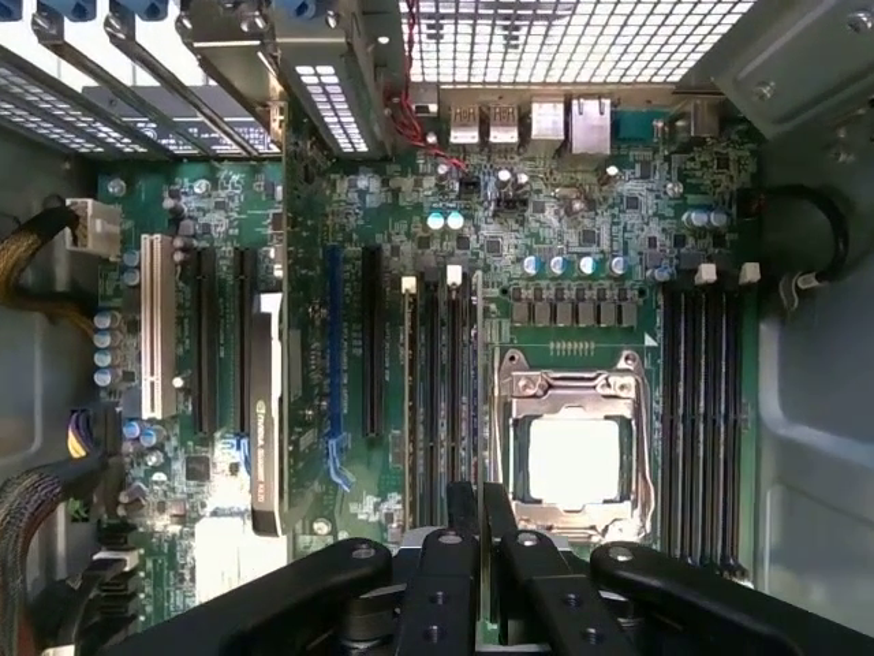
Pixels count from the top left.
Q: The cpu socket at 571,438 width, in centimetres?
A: 7.2 centimetres.
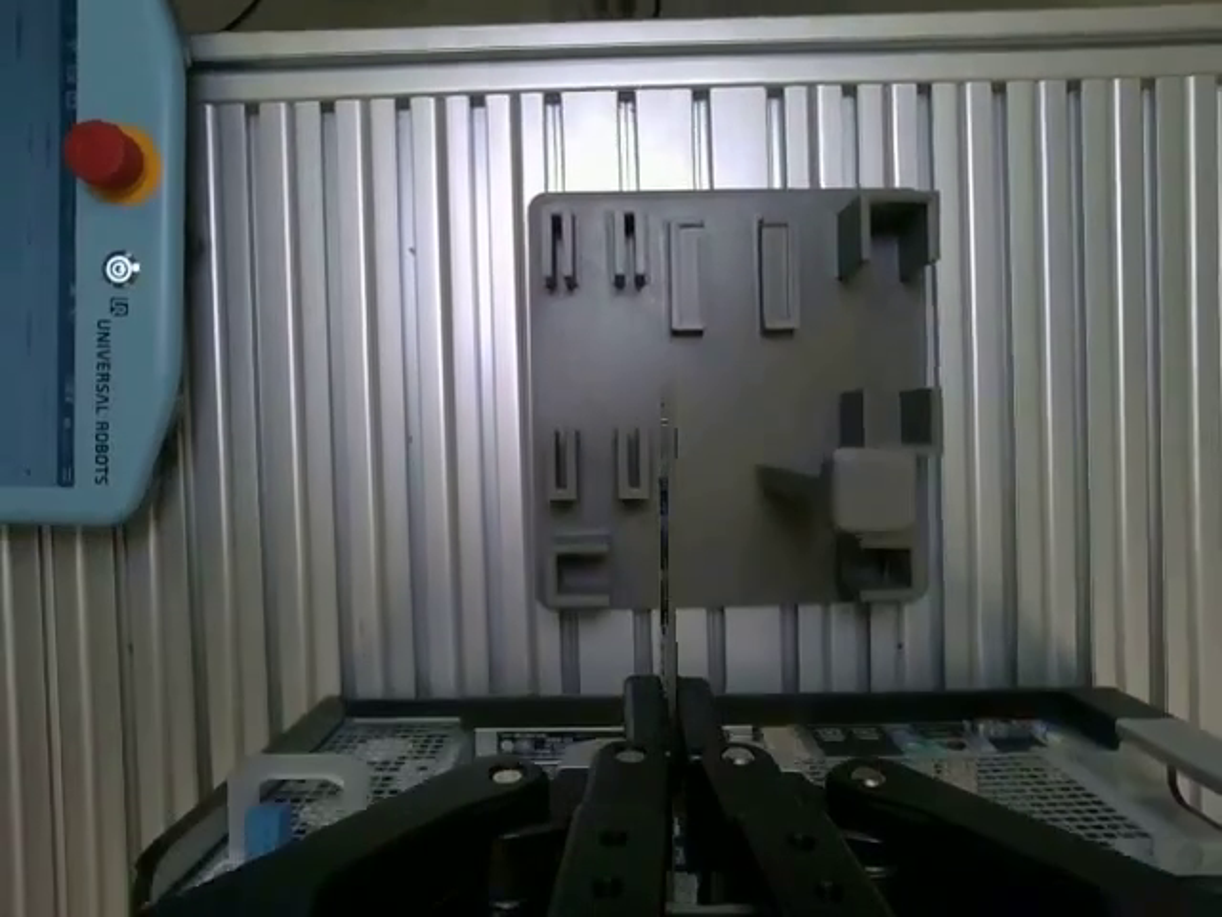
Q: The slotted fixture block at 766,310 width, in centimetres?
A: 19.9 centimetres.
